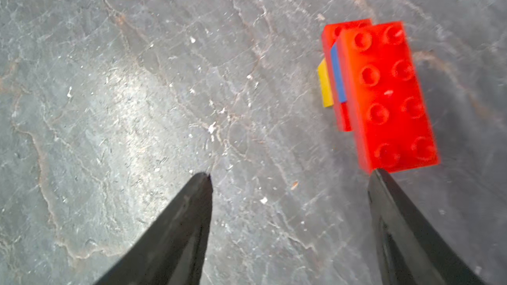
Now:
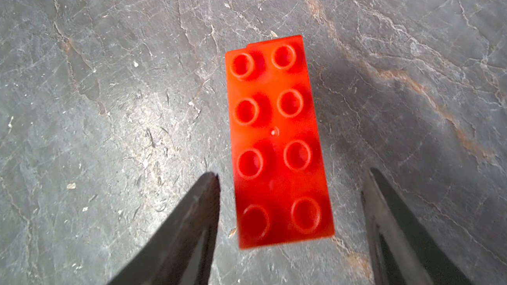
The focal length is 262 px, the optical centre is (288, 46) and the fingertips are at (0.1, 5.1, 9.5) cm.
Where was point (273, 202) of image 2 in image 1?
[398, 141]
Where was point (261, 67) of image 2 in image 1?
[377, 43]
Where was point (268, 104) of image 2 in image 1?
[386, 71]
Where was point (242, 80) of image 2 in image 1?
[363, 52]
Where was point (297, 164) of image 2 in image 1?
[414, 114]
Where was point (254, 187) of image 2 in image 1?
[382, 131]
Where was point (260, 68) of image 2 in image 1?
[376, 43]
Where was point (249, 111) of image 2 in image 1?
[371, 75]
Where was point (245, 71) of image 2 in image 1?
[365, 45]
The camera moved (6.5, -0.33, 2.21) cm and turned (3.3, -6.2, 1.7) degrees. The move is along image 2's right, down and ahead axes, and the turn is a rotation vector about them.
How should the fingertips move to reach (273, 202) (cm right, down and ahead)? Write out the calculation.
Match in image 1: (398, 141)
Lens distortion: small
With the camera's turn undone = (398, 141) rotated by (-3.3, 6.2, -1.7) degrees = (440, 160)
Parallax in x = 440 − 273 = 167 px
Pixels from centre = 440 − 288 = 152 px
Depth = (focal length × move right − pixels from centre × move ahead) / parallax = (262 × 6.5 − 152 × 2.21) / 167 = (1703 − 335.92) / 167 = 1367.08 / 167 = 8.2 cm
Right of the camera ≈ -0.5 cm
Down from the camera ≈ 4.5 cm
Offset = (right, down, depth) − fingertips = (-0.5, 4.5, 8.2) − (0.1, 5.1, 9.5) = (-0.6, -0.6, -1.3) cm
Is that point where the fingertips would close? maybe
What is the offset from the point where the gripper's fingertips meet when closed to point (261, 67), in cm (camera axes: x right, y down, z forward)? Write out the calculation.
Match in image 1: (377, 43)
Lens distortion: small
With the camera's turn undone = (377, 43) rotated by (-3.3, 6.2, -1.7) degrees = (410, 55)
Parallax in x = 410 − 261 = 149 px
Pixels from centre = 410 − 288 = 122 px
Depth = (focal length × move right − pixels from centre × move ahead) / parallax = (262 × 6.5 − 122 × 2.21) / 149 = (1703 − 269.62) / 149 = 1433.38 / 149 = 9.6 cm
Right of the camera = (x − centre x) × depth / focal length = (261 − 288) × 9.6 / 262 = -1.0 cm
Down from the camera = (y − centre y) × depth / focal length = (67 − 46) × 9.6 / 262 = 0.8 cm
Offset = (right, down, depth) − fingertips = (-1.0, 0.8, 9.6) − (0.1, 5.1, 9.5) = (-1.1, -4.3, 0.1) cm
Is that point where the fingertips would close? no
